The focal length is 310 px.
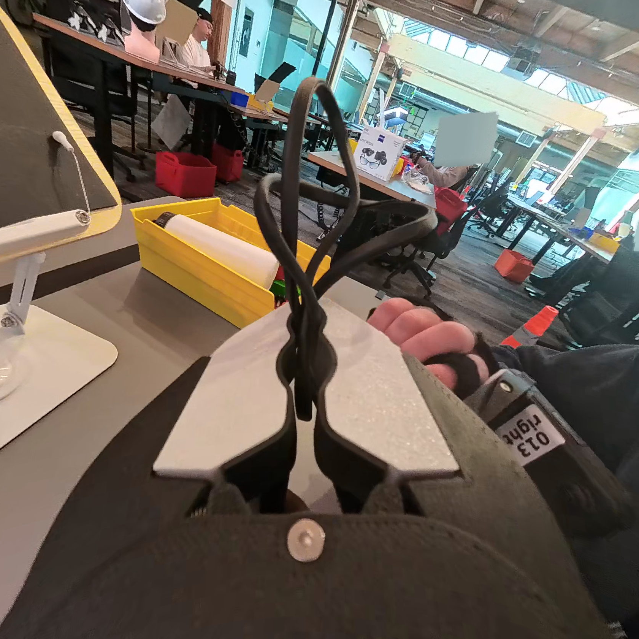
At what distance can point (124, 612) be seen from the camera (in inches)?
1.56

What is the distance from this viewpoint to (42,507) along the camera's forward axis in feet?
0.794

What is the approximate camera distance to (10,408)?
11.31 inches

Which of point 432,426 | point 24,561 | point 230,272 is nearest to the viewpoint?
point 432,426

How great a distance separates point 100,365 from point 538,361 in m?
0.541

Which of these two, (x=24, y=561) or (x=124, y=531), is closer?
(x=124, y=531)

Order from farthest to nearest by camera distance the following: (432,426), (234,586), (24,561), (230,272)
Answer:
(230,272) → (24,561) → (432,426) → (234,586)

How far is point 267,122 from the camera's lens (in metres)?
3.546

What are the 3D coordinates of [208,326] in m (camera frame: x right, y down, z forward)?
(-0.178, 0.012, 0.483)

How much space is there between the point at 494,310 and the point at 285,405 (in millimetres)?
3513

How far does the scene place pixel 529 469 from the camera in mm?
223

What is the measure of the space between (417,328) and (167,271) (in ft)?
1.468

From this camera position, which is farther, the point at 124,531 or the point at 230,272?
the point at 230,272

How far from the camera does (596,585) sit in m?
0.244

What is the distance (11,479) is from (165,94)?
4.248 meters

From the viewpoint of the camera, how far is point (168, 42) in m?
2.131

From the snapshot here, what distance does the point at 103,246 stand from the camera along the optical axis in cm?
54.9

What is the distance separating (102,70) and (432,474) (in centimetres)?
273.1

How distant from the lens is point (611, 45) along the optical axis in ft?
16.421

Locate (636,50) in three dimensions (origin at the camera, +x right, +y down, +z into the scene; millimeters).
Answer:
(4839, -4109, 5014)

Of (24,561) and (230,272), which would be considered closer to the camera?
(24,561)

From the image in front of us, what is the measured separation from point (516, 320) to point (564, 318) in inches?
28.06

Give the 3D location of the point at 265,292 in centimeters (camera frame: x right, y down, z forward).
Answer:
(-7.8, -3.7, 43.3)
